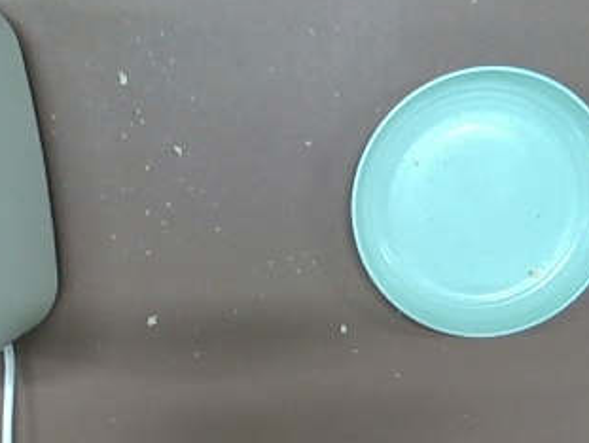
### How far away from the viewer does the spot at pixel x=88, y=300 sit?
About 57.5 cm

### Distance of the spot at pixel x=307, y=347 from the lens?
About 57.9 cm

### What's the range from the camera to the spot at pixel x=370, y=218?
About 55.6 cm

### What's the distance between the spot at pixel x=345, y=252 and the spot at pixel x=88, y=300?
About 20.6 cm

